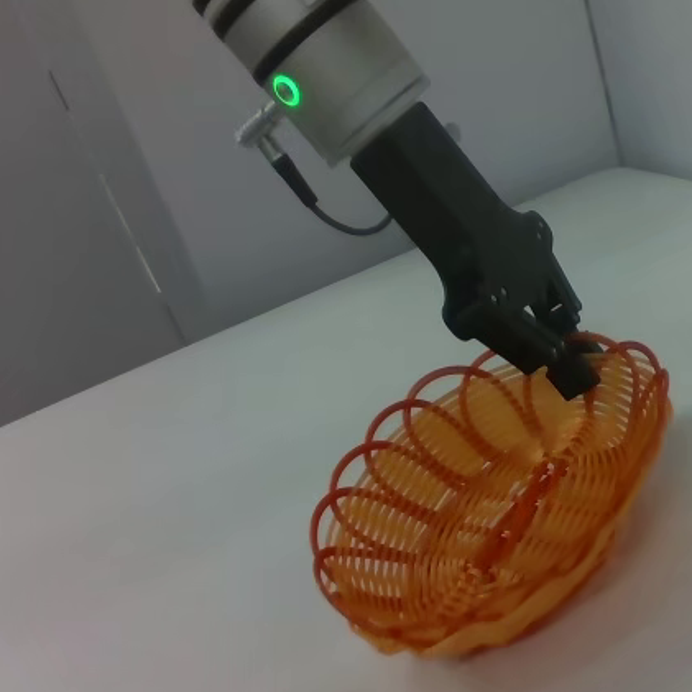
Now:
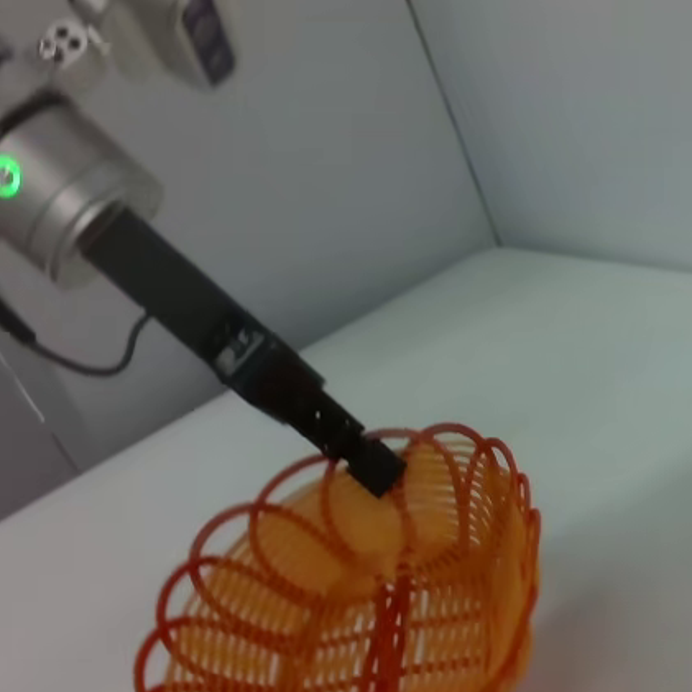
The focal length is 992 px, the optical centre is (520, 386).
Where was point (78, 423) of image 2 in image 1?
[199, 292]
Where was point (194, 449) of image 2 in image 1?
[308, 329]
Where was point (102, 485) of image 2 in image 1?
[219, 352]
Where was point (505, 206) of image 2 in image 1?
[634, 124]
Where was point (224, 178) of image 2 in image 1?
hidden
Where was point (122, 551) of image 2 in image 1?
[236, 413]
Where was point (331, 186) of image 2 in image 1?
[464, 86]
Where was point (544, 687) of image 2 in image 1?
[642, 580]
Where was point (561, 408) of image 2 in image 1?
[676, 326]
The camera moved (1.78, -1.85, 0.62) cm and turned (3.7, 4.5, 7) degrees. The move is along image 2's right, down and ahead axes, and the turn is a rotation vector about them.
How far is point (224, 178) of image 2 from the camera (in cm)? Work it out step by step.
Match in image 1: hidden, so can't triangulate
Depth ≈ 79.8 cm
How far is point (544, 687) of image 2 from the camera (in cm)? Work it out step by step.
Match in image 1: (642, 580)
Lens distortion: small
Without the rotation = (642, 580) rotated by (-3.7, -4.5, -7) degrees = (592, 634)
Disparity in y = 634 - 687 = -53 px
Pixels from centre = 634 - 386 = 248 px
Depth = (focal length * move down - pixels from centre * move ahead) / disparity = (992 * (-1.85) - 248 * 0.62) / (-53) = (-1835.2 - 153.76) / (-53) = -1988.96 / (-53) = 37.5 cm
